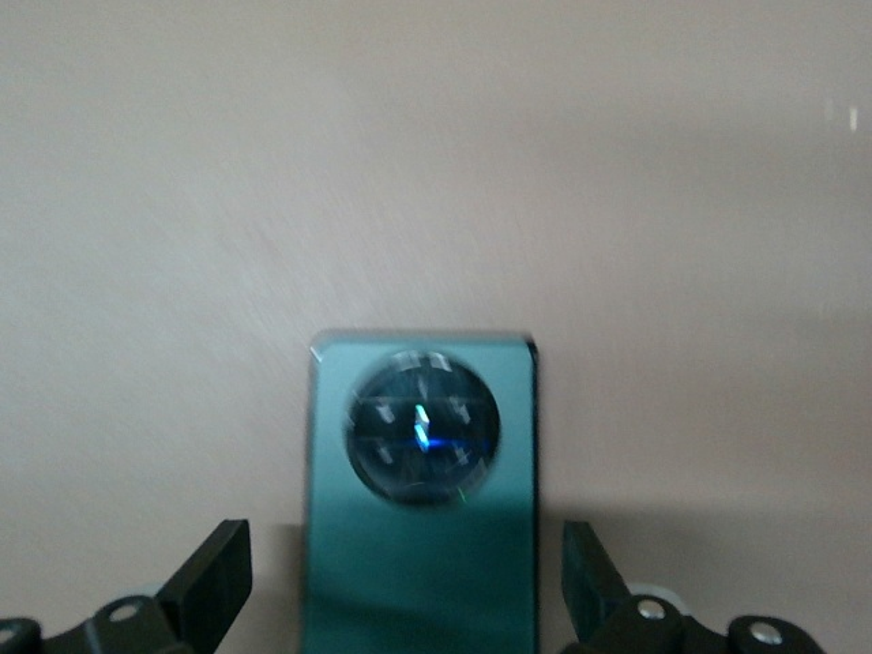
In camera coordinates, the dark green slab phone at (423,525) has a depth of 16 centimeters.
